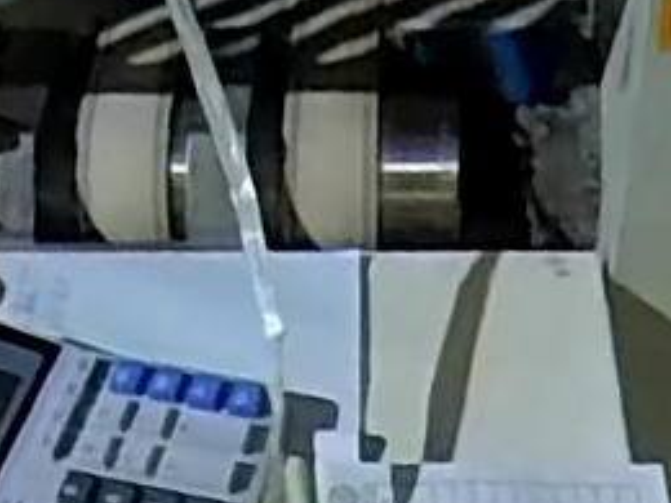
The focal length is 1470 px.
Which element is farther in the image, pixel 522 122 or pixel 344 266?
pixel 522 122

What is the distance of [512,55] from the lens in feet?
2.729

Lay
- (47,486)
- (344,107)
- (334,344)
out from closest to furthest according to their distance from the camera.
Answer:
(47,486), (334,344), (344,107)

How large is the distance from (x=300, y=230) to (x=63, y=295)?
12.8 centimetres

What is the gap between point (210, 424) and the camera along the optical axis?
62.1 cm

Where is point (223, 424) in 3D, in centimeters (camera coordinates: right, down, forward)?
(-4.7, 7.3, 62.0)

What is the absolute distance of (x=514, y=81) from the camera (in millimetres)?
815

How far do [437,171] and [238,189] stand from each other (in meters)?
0.178

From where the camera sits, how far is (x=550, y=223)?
792 mm

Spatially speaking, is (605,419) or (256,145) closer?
(605,419)

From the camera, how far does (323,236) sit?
0.769m

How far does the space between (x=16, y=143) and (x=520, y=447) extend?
1.000 ft

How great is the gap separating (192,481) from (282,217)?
0.204 meters

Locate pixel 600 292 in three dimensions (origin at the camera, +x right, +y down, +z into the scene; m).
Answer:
(0.127, 0.020, 0.720)

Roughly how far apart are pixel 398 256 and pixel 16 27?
283 millimetres

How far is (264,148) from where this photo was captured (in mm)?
769

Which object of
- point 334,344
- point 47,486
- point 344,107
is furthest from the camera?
point 344,107

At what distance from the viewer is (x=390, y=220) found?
2.574 ft

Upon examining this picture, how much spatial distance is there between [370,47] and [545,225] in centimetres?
13.8

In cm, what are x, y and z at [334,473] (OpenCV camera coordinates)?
(0.0, 9.4, 62.3)

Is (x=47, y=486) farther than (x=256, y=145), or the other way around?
(x=256, y=145)

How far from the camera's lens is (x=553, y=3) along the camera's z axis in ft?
2.752

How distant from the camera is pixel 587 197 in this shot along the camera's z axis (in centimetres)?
78.5
